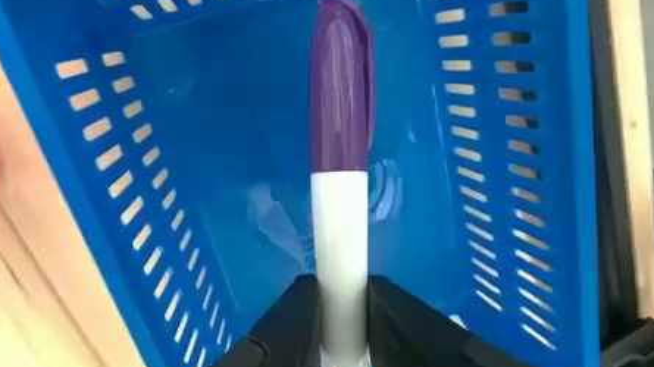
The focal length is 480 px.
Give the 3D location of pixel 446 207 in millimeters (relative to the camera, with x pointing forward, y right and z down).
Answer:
(174, 42, 9)

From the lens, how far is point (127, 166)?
11.7 cm

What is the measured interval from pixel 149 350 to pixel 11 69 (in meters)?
0.066

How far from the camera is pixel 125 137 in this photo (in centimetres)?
12.0

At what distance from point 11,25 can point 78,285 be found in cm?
10.2

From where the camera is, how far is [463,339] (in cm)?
7.3

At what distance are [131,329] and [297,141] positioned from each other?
0.078m

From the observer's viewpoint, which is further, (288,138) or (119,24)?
(288,138)

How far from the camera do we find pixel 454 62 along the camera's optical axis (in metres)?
0.148

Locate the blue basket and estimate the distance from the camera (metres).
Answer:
(191, 163), 0.152 metres

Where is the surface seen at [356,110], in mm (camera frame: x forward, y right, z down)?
(94, 5, -14)

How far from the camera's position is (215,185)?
0.155m

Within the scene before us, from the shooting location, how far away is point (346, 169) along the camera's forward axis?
0.311ft

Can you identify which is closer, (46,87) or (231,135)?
(46,87)

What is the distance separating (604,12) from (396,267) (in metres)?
0.106

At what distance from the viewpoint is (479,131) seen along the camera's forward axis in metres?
0.143

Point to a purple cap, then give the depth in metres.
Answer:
(341,75), 0.092 metres

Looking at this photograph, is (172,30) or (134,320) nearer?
(134,320)

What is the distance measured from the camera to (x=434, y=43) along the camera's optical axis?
15.1 cm
